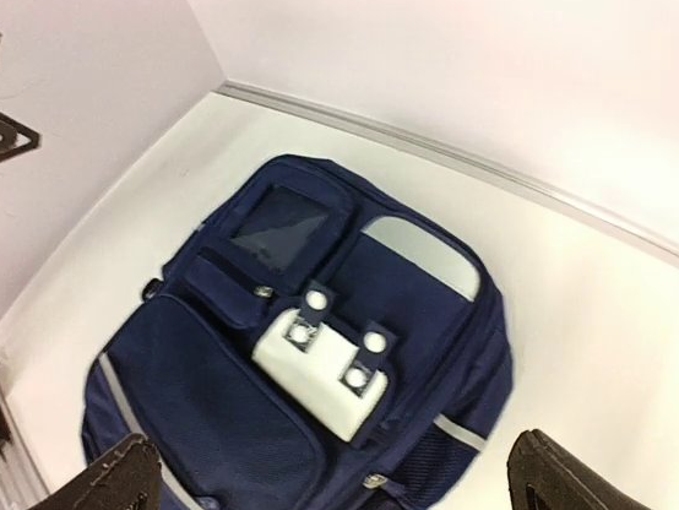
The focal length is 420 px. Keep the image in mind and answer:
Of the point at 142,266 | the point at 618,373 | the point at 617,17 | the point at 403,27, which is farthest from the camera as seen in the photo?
the point at 142,266

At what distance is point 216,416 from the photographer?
32.7 cm

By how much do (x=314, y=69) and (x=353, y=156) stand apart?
0.556 ft

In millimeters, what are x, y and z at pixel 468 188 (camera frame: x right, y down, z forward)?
(170, -88, 534)

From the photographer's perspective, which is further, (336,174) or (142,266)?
(142,266)

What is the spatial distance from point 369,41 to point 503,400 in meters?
0.462

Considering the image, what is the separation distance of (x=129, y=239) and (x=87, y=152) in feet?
0.706

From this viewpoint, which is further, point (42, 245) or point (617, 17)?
point (42, 245)

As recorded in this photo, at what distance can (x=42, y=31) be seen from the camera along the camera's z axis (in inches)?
20.09

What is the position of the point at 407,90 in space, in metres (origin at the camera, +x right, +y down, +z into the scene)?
(0.095, -0.229, 0.553)

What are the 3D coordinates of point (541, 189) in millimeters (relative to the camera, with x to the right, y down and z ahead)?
(266, -86, 510)

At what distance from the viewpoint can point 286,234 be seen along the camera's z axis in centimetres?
39.8

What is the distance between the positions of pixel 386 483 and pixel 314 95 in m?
0.616

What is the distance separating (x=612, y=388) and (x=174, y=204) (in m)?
0.666

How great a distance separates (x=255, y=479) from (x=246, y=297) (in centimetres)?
16.1

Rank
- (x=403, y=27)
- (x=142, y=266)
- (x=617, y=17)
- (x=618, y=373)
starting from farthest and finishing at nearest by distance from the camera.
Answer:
(x=142, y=266) > (x=403, y=27) > (x=618, y=373) > (x=617, y=17)

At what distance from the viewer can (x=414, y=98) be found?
556mm

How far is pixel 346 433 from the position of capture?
0.972 feet

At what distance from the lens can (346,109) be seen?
26.71 inches

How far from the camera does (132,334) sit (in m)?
0.368

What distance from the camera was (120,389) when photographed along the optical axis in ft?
1.115

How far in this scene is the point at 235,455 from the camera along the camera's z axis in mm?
307

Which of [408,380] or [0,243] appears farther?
[0,243]
